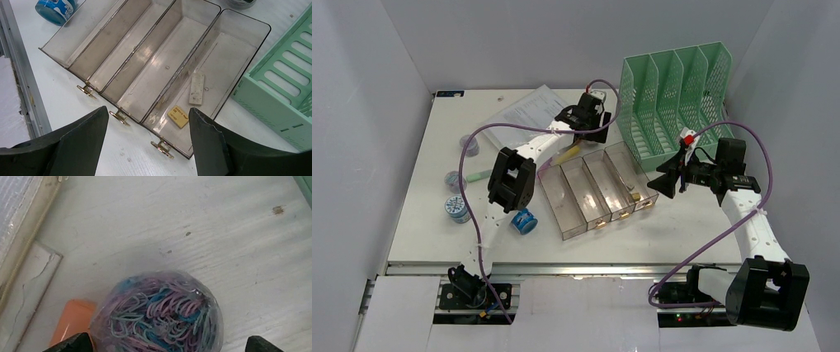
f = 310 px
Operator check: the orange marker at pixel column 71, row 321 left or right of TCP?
left
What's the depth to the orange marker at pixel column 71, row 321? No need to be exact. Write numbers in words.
sixteen centimetres
